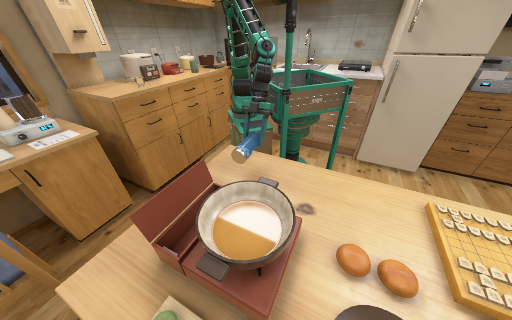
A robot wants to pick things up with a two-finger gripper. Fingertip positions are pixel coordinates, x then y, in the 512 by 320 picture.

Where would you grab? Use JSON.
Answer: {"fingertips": [[378, 283], [420, 291]]}

